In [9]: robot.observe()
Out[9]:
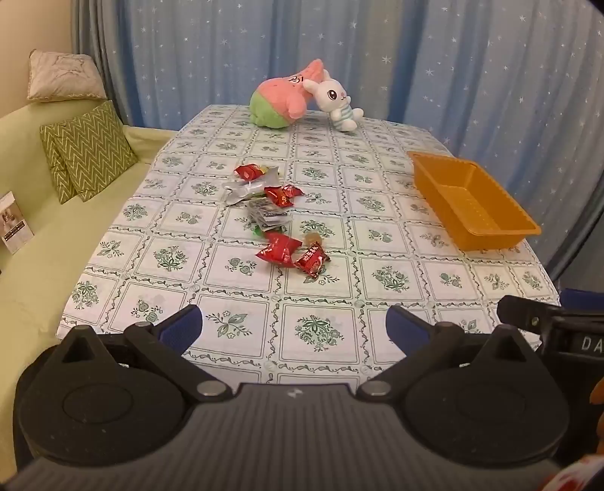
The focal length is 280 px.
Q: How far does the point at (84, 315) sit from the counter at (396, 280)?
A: It comes to 16.0 inches.
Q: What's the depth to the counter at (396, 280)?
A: That's 14.1 inches.
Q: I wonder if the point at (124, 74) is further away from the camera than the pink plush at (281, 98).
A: yes
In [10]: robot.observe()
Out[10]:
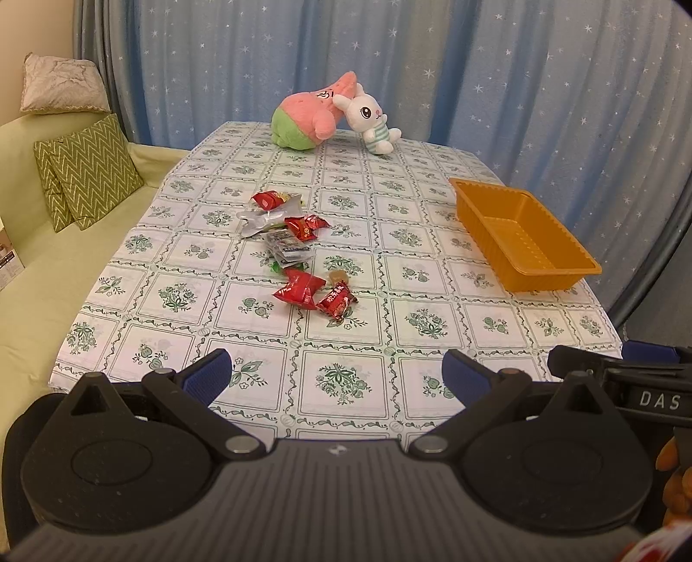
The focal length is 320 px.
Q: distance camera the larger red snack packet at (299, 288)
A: It's roughly 13.6 inches from the lens.
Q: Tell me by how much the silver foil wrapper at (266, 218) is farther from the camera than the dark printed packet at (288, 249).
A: I'd say 3.0 inches.
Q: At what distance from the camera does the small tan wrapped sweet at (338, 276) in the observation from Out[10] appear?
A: 15.6 inches.
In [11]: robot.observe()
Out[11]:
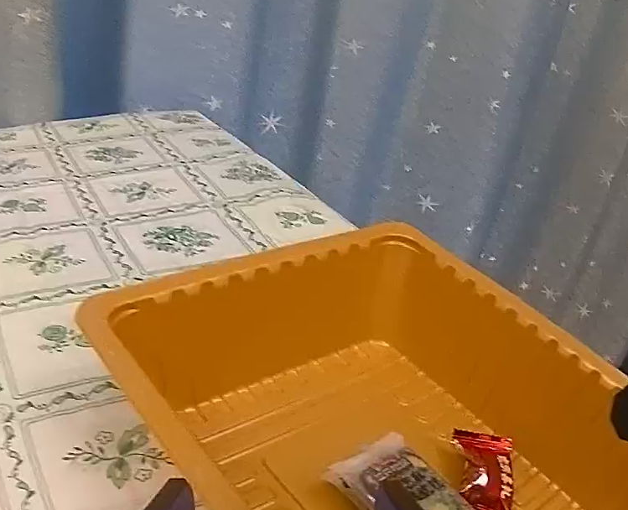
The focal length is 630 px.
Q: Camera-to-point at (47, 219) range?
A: It's about 16.9 inches away.
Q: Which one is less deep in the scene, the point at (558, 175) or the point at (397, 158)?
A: The point at (397, 158) is closer.
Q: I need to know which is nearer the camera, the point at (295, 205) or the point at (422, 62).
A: The point at (295, 205), it seems.
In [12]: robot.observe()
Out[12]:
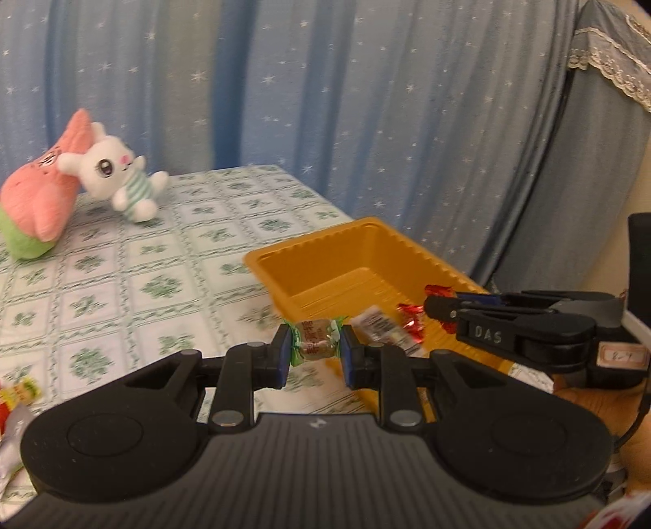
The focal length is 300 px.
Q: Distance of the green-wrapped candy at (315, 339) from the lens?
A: Roughly 5.4 inches from the viewpoint.
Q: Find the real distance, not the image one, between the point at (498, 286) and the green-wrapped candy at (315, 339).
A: Straight line: 49.2 inches.
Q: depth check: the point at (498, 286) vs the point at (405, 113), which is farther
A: The point at (498, 286), it's more distant.
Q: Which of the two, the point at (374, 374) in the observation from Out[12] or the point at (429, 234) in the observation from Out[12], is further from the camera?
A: The point at (429, 234) in the observation from Out[12] is more distant.
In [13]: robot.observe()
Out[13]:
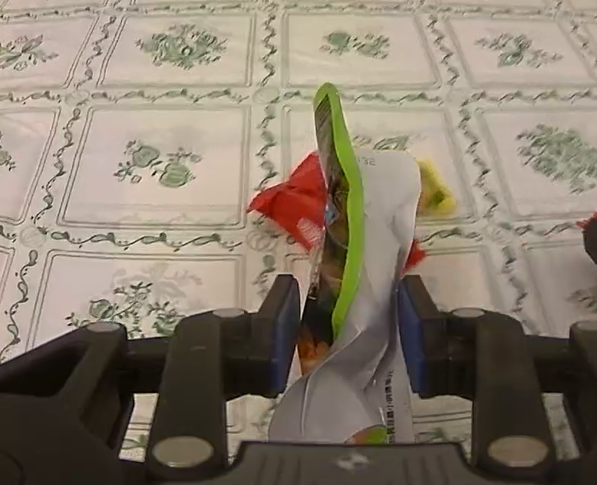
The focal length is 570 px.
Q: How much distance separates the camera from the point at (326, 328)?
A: Looks like 5.4 inches.
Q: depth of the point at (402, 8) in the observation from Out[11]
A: Its depth is about 29.2 inches.
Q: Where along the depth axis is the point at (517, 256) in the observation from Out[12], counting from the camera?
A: That's 40.2 inches.
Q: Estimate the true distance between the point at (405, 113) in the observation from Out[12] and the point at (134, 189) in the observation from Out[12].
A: I get 27.3 inches.
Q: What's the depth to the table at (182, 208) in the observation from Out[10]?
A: Estimated at 19.0 inches.
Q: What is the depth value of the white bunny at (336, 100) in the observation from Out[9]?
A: The camera is 26.5 inches from the white bunny at (336, 100) in the observation from Out[9].
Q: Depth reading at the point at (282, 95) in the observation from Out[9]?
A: Roughly 25.0 inches from the viewpoint.
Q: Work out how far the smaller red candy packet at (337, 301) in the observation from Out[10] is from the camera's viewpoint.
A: It's roughly 14.1 inches from the lens.
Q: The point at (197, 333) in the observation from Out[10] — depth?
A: Roughly 12.4 inches from the viewpoint.
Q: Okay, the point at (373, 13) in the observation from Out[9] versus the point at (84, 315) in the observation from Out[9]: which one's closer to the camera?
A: That's the point at (84, 315) in the observation from Out[9].
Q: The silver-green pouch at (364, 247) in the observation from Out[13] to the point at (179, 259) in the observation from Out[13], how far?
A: Close to 4.1 inches.
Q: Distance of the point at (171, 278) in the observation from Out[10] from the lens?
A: Estimated at 14.5 inches.
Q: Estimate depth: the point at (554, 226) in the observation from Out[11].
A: That's 42.4 inches.
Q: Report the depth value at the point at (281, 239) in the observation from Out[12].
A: Depth: 17.9 inches.
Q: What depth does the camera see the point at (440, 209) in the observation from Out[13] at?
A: 9.5 inches from the camera.
